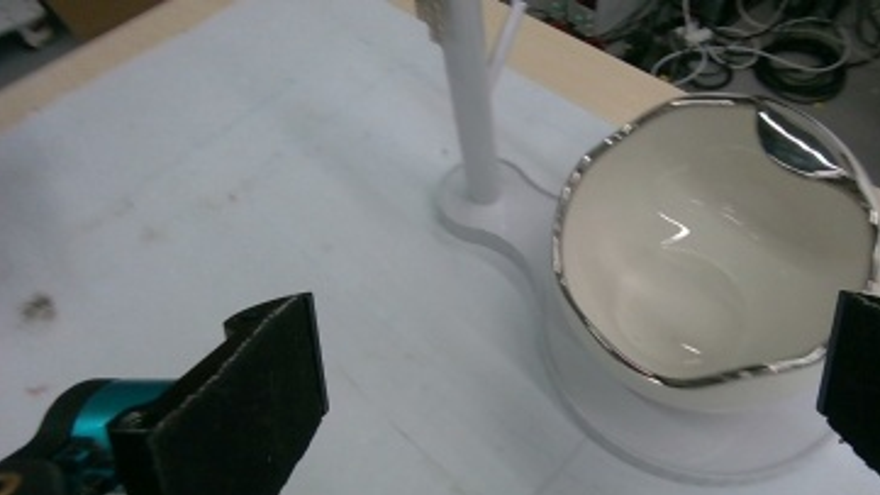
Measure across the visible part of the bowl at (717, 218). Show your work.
Real size ≈ 12.3 cm
Edges: (618, 376), (805, 114)
Size in the image = √((805 - 618)² + (376 - 114)²) = 322 px
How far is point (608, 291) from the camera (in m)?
0.275
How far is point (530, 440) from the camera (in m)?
0.264
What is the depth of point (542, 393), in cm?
27.5
